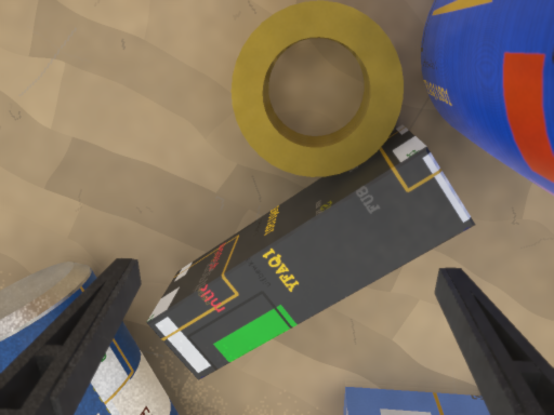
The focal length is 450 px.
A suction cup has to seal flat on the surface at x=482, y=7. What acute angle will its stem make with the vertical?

90°.

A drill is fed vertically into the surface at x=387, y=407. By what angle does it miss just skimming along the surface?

0°.

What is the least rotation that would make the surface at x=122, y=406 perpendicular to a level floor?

26°.

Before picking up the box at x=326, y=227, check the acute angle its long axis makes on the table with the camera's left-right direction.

36°.

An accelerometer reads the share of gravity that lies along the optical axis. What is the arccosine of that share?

20°.

